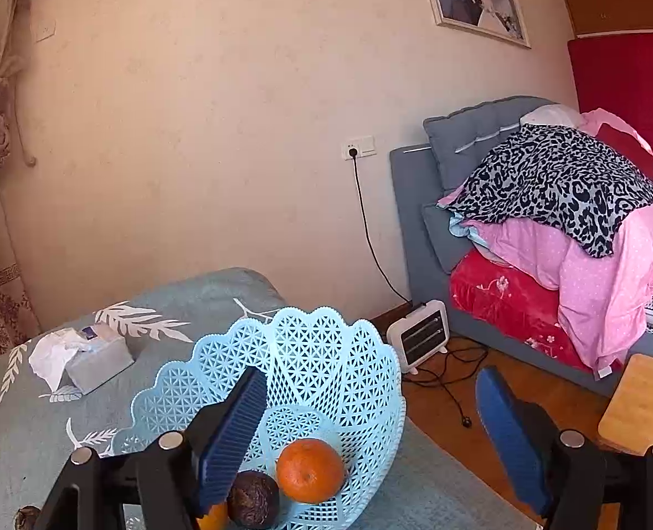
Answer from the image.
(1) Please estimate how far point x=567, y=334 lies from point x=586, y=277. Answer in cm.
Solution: Around 21.9 centimeters, point to point.
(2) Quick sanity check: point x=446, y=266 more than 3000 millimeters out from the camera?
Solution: no
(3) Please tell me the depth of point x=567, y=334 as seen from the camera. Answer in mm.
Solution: 922 millimeters or so.
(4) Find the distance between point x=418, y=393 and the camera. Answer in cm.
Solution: Approximately 120.9 centimeters.
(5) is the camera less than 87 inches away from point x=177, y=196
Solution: yes
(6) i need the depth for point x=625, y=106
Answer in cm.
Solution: About 200.4 centimeters from the camera.
